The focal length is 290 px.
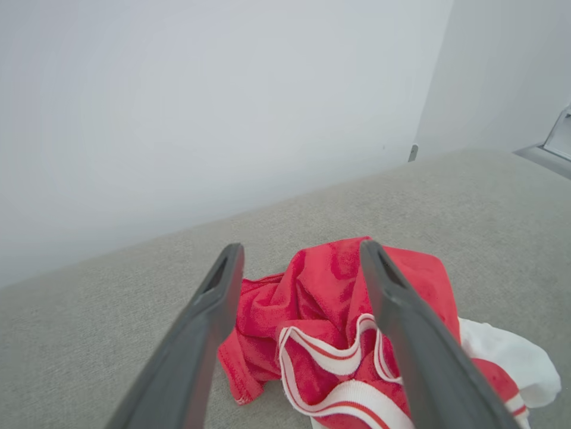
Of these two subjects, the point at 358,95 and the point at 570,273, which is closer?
the point at 570,273

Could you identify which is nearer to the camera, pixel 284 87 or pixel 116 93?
pixel 116 93

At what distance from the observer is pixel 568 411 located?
0.691 ft

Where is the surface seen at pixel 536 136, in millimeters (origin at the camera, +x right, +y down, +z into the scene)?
(881, -275, 945)

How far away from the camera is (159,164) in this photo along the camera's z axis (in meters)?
0.457

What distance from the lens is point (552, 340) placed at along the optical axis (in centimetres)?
24.8

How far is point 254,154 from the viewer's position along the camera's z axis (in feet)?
1.701

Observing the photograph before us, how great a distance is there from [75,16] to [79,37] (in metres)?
0.020

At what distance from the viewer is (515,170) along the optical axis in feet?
1.497

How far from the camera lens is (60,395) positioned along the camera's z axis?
25.4 centimetres

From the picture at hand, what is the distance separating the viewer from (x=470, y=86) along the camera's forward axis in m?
0.674

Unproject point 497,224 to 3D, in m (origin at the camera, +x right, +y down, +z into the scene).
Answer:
(0.273, 0.013, 0.356)

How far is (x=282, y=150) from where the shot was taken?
0.540 metres

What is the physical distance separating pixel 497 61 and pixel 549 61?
0.821 ft

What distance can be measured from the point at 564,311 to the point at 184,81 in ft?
1.698

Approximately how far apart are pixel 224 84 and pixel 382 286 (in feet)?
1.383
